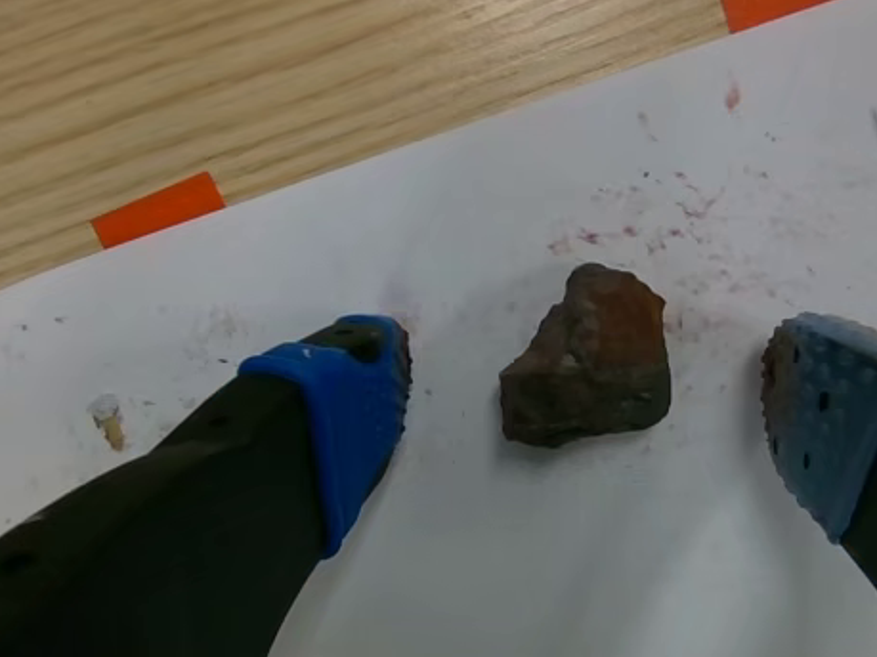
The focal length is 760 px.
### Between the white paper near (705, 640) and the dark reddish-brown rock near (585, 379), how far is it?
Just about 2.2 inches.

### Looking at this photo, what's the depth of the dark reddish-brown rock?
4.2 inches from the camera.

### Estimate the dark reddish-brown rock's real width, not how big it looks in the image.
That'd be about 0.9 inches.

